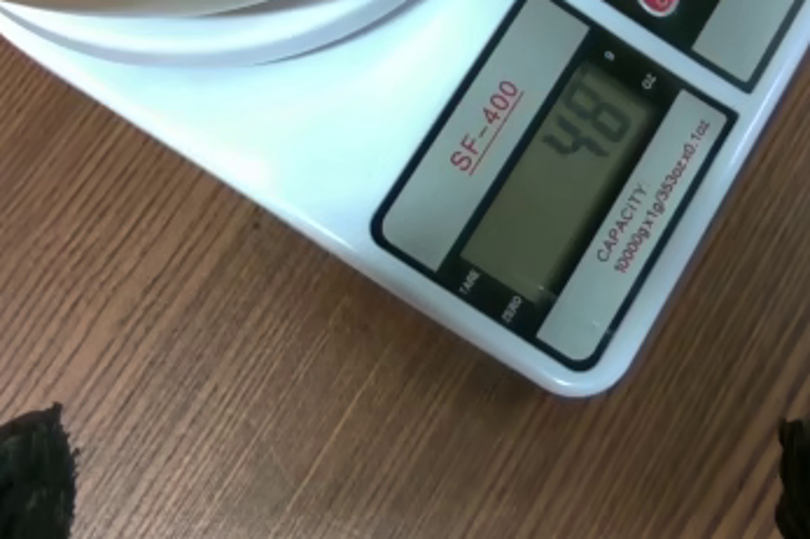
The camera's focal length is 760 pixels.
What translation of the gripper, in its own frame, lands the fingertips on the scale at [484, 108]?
right 1.0 centimeters / up 1.6 centimeters / forward 8.4 centimeters
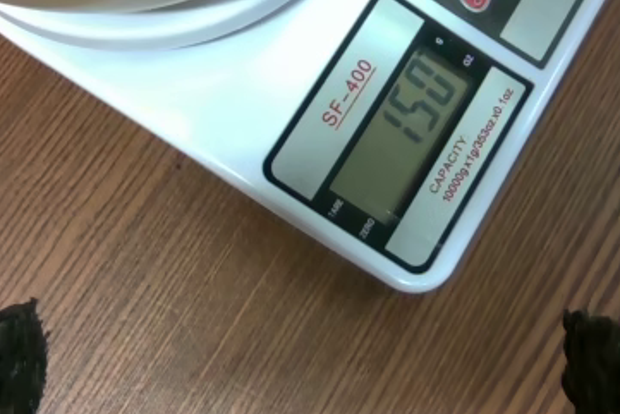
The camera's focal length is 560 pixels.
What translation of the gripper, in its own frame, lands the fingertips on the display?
right 2.6 centimeters / up 0.3 centimeters / forward 7.7 centimeters
